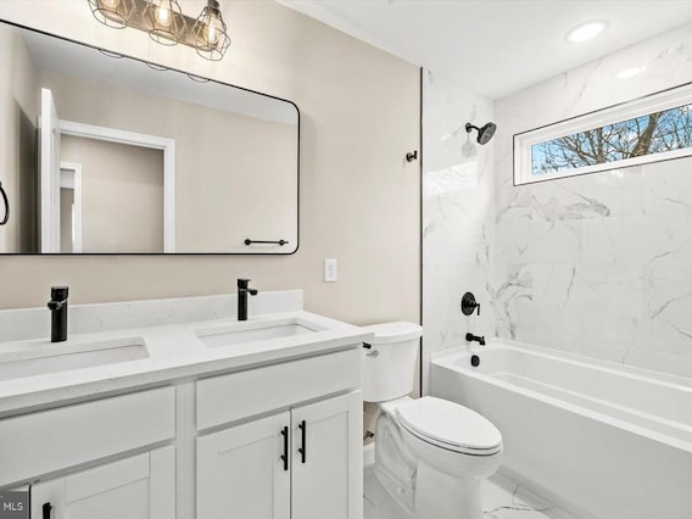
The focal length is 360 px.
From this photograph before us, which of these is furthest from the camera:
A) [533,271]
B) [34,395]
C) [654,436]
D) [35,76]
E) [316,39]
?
[533,271]

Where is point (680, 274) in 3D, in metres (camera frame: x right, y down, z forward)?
(1.80, 0.08, 2.00)

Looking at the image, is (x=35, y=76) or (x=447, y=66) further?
(x=447, y=66)

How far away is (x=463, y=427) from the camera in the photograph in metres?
1.56

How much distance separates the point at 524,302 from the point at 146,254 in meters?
2.48

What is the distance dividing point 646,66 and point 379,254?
1852mm

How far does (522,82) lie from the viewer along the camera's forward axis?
2.59m

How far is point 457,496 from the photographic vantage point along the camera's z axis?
1.50m

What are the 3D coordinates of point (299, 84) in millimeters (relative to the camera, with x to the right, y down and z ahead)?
(-236, -871, 1787)

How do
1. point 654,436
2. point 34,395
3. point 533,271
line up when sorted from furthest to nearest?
1. point 533,271
2. point 654,436
3. point 34,395

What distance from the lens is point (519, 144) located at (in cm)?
276

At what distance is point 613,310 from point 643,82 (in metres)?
1.33

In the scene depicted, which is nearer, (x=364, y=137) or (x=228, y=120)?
(x=228, y=120)

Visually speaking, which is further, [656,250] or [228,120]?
[656,250]

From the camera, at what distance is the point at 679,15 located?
189 centimetres

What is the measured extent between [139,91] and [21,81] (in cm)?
35

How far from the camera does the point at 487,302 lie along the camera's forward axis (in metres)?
2.82

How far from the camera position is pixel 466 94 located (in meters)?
2.64

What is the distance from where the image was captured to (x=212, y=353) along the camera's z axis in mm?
1027

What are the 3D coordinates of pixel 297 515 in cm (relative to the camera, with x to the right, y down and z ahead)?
(-16, 82, 115)

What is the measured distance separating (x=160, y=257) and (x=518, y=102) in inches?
106

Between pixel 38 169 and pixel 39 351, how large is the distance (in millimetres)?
601

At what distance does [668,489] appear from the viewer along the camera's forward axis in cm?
145
